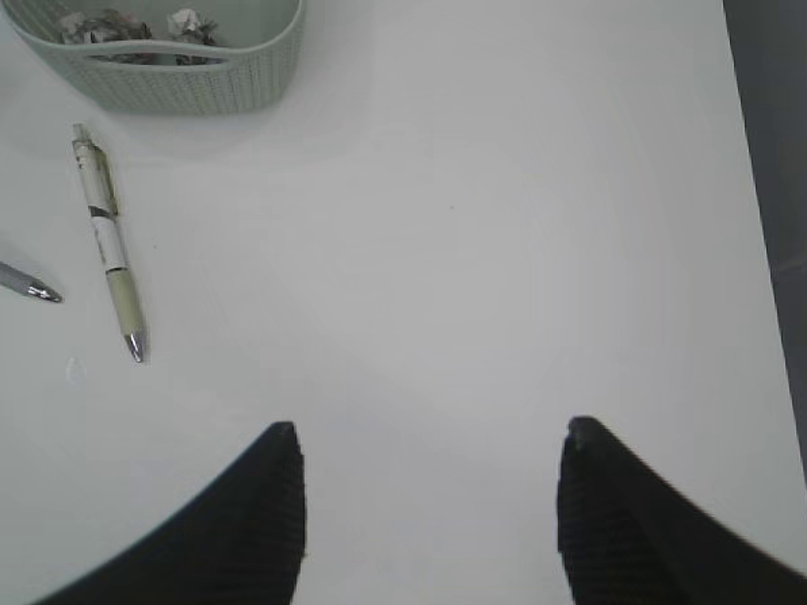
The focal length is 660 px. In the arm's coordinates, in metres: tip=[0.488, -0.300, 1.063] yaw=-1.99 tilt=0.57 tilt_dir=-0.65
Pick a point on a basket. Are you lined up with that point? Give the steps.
Basket: pixel (266, 57)
Spot straight below the gripper: (352, 400)
Gap right in the image ≈ -0.049 m
Gap up in the image ≈ 0.182 m
Image right, in the arm's axes = (cos(yaw), sin(yaw)) = (cos(-1.99), sin(-1.99)) = (-0.407, -0.913)
Image up, in the arm's axes = (-sin(yaw), cos(yaw)) = (0.913, -0.407)
Move = gap right * image right + gap up * image up = -0.049 * (-0.407, -0.913) + 0.182 * (0.913, -0.407) = (0.186, -0.029) m
New position = tip + move = (0.488, -0.300) + (0.186, -0.029) = (0.674, -0.329) m
Length of the move = sqrt(0.186^2 + (-0.029)^2) = 0.188 m
Lined up (within 0.02 m)? 0.188 >= 0.02, so no
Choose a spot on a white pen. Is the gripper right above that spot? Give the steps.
White pen: pixel (91, 159)
Spot straight below the gripper: (352, 400)
Gap right in the image ≈ -0.155 m
Gap up in the image ≈ 0.144 m
Image right, in the arm's axes = (cos(yaw), sin(yaw)) = (cos(-1.99), sin(-1.99)) = (-0.407, -0.913)
Image up, in the arm's axes = (-sin(yaw), cos(yaw)) = (0.913, -0.407)
Move = gap right * image right + gap up * image up = -0.155 * (-0.407, -0.913) + 0.144 * (0.913, -0.407) = (0.195, 0.083) m
New position = tip + move = (0.488, -0.300) + (0.195, 0.083) = (0.683, -0.217) m
Length of the move = sqrt(0.195^2 + 0.083^2) = 0.212 m
Lined up (within 0.02 m)? 0.212 >= 0.02, so no
